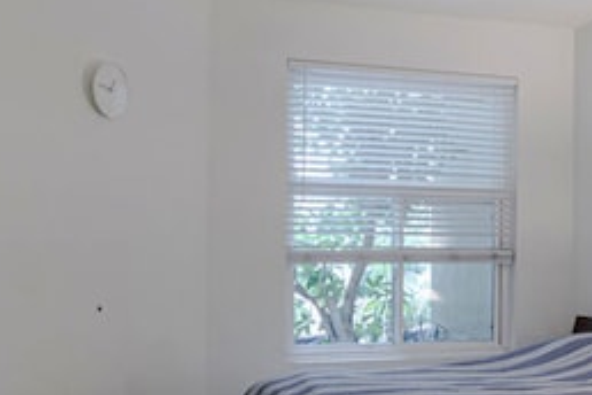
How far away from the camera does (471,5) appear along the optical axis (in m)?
4.49

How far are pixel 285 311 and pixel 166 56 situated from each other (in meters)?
1.54

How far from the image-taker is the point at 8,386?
9.87 feet

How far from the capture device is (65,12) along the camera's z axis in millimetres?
3450

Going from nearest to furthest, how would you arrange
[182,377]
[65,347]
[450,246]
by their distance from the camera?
[65,347]
[182,377]
[450,246]

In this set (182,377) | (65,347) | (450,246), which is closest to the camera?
(65,347)

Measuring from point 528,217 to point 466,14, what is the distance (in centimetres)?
132

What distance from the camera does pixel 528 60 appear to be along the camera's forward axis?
4831mm

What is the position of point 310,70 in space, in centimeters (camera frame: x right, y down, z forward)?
(10, -73, 448)

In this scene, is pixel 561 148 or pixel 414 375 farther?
pixel 561 148

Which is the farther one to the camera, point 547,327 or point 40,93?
point 547,327

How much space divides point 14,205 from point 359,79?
2237 mm

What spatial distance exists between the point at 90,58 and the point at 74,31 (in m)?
0.14

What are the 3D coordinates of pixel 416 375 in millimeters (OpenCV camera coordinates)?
(598, 882, 3562)

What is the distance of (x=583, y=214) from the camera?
15.4ft

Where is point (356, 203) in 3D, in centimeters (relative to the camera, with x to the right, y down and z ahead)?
(37, 5, 451)

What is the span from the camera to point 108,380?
350 cm

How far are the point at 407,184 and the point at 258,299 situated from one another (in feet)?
3.87

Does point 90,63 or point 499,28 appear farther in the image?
point 499,28

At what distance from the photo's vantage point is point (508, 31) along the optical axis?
480cm

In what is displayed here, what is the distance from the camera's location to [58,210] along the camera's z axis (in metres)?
3.31

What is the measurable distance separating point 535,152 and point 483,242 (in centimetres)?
68

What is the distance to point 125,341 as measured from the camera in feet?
11.9
